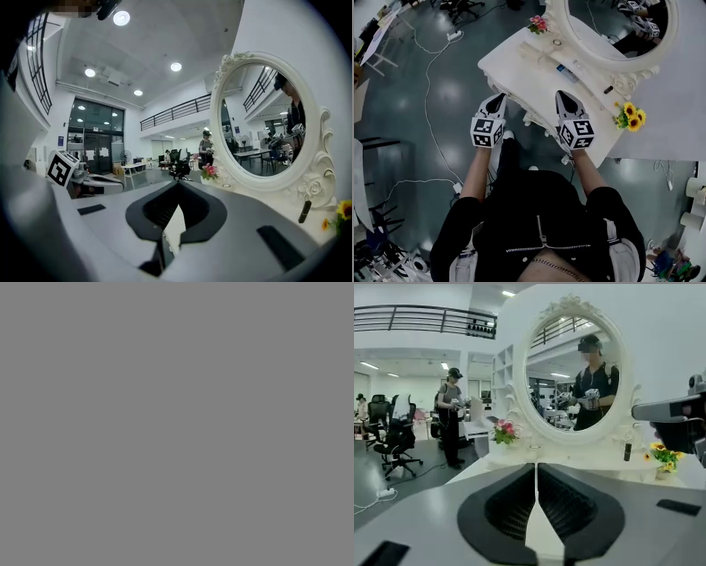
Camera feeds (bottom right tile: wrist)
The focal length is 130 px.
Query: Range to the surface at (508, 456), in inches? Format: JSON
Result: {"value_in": 23.7}
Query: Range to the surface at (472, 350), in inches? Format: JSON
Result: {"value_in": 127.2}
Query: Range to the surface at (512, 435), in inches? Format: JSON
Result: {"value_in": 23.1}
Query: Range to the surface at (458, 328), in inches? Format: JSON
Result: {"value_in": 113.8}
